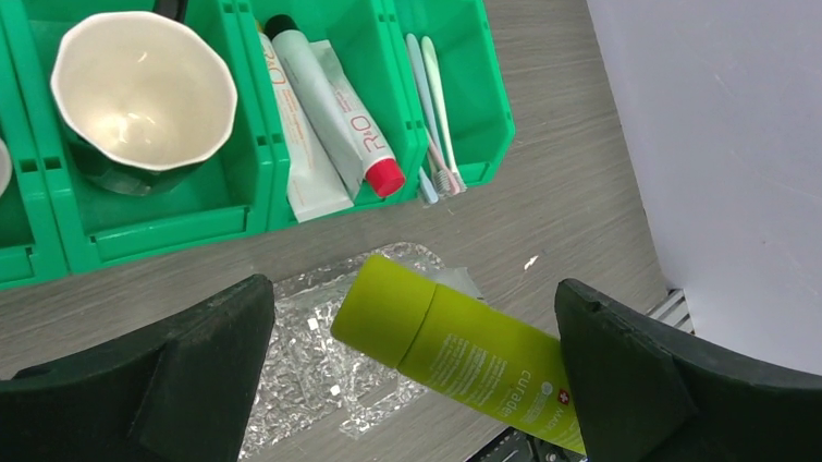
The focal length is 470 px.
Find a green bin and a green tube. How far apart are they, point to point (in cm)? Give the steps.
Green bin: at (161, 226), depth: about 29.4 cm
Green tube: at (431, 332), depth: about 12.3 cm
Difference across the image: about 16.8 cm
Depth difference = 29.4 - 12.3 = 17.1 cm
Total distance = sqrt(difference across the image^2 + depth difference^2) = sqrt(16.8^2 + 17.1^2) = 24.0 cm
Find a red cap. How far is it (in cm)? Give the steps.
Pixel: (383, 174)
Opposite edges: (376, 162), (396, 192)
Size in pixels = sqrt((396 - 376)^2 + (192 - 162)^2) = 36 px
Physical size: about 2.9 cm
Distance = focal length * physical size / size in pixels = 470 * 2.9 / 36 = 37.9 cm
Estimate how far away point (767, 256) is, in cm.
64.4
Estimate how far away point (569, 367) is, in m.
0.132
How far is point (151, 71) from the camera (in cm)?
26.5
